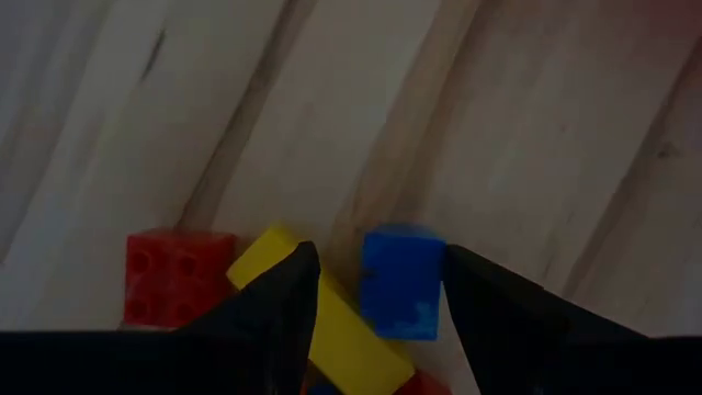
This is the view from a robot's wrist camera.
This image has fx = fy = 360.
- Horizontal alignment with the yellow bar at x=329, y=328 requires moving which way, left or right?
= left
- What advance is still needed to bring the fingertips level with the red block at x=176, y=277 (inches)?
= 0.4
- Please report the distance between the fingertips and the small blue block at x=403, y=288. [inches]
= 0.4
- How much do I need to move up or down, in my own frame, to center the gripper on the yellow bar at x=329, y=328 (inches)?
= 0.9 down
